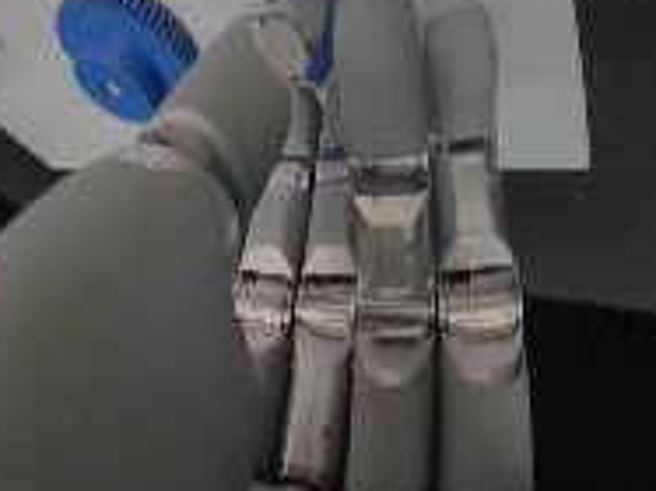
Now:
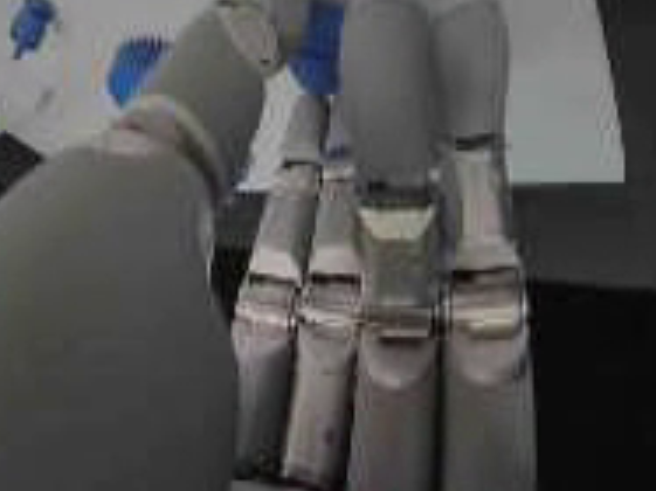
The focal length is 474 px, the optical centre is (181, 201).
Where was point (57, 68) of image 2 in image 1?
[5, 5]
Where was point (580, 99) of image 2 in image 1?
[552, 77]
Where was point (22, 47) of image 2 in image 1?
out of view
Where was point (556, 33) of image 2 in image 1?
out of view
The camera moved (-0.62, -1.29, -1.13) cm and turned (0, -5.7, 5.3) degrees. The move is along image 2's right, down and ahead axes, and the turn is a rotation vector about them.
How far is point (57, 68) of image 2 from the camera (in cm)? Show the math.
Same point in image 1: (5, 5)
Lens distortion: too large to triangulate
Depth ~ 21.8 cm
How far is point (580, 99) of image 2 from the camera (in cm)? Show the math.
Same point in image 1: (552, 77)
Lens distortion: too large to triangulate
Depth ~ 9.9 cm
